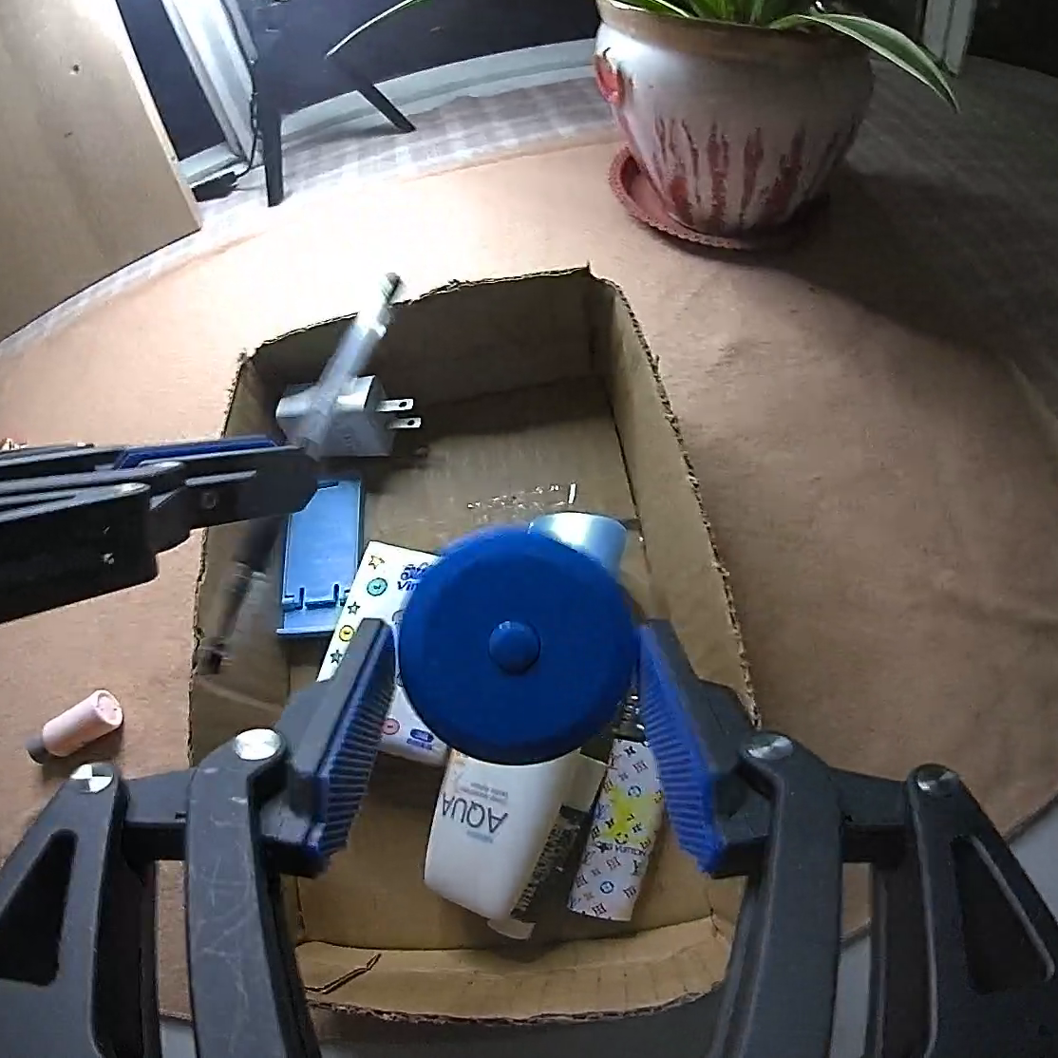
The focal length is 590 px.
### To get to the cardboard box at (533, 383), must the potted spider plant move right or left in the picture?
left

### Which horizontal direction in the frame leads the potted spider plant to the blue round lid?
left

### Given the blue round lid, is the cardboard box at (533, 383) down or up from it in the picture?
up

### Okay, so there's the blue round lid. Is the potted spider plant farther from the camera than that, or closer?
farther

